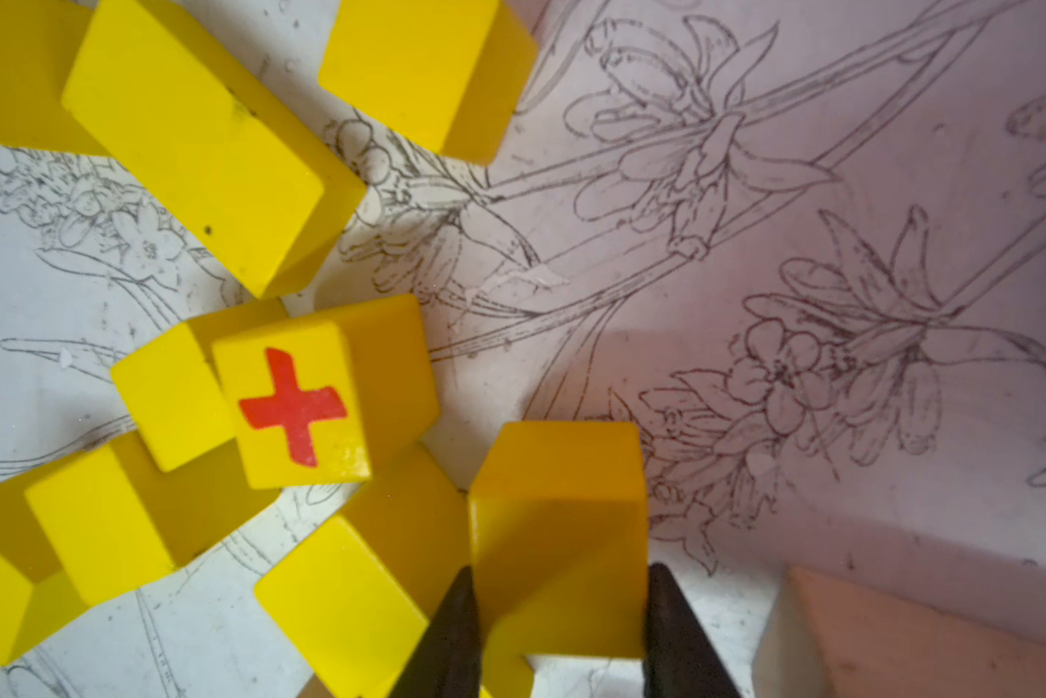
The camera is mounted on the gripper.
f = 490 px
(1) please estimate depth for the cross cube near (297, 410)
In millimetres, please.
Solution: approximately 90 millimetres
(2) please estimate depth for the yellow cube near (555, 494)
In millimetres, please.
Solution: approximately 82 millimetres
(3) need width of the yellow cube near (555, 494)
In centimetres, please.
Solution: approximately 3 centimetres
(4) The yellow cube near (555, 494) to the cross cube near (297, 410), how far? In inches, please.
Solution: approximately 2 inches
